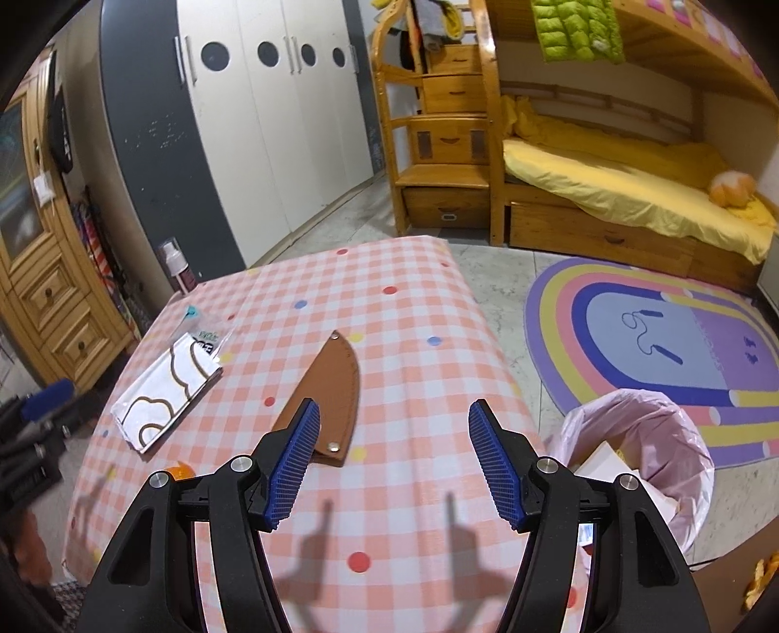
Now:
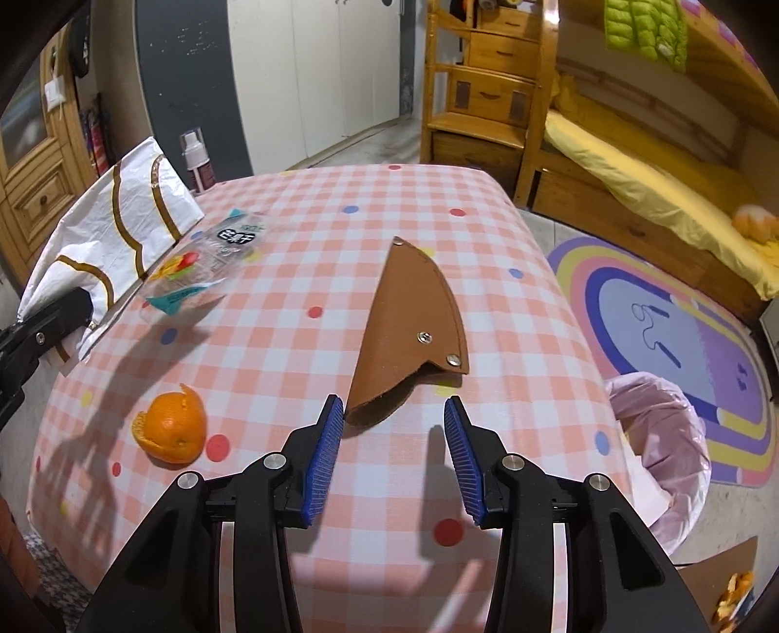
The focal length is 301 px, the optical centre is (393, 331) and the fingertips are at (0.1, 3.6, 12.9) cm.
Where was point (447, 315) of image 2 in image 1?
[346, 404]
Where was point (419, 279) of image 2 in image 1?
[335, 371]
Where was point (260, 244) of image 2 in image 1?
[231, 346]
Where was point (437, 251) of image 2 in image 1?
[366, 334]
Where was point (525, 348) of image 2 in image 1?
[432, 413]
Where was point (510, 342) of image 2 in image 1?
[417, 409]
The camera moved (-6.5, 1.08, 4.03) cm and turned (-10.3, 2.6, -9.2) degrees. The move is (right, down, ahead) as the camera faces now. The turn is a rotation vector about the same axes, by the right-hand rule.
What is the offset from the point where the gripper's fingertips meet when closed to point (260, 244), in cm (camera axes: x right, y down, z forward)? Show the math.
In image 1: (231, 346)
Lens distortion: too large to triangulate
Estimated depth: about 22.8 cm
Right of the camera: about -11.2 cm
Down from the camera: about -7.3 cm
Offset = (right, down, depth) - fingertips = (-11.2, -7.3, 22.8) - (0.1, 3.6, 12.9) = (-11.3, -10.9, 9.9) cm
Between the fingers? no
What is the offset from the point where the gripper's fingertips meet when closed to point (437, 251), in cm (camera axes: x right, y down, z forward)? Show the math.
In image 1: (366, 334)
Lens distortion: small
With the camera's turn undone = (366, 334) rotated by (10.3, -2.6, 9.2) degrees = (356, 274)
Parallax in x = 356 - 437 = -81 px
Pixels from centre = 356 - 393 = -37 px
Depth = (focal length * move right - pixels from centre * move ahead) / parallax = (301 * (-6.5) - (-37) * 4.03) / (-81) = (-1956.5 - (-149.11)) / (-81) = -1807.39 / (-81) = 22.3 cm
Right of the camera: about 3.4 cm
Down from the camera: about -6.1 cm
Offset = (right, down, depth) - fingertips = (3.4, -6.1, 22.3) - (0.1, 3.6, 12.9) = (3.3, -9.7, 9.4) cm
Between the fingers? no
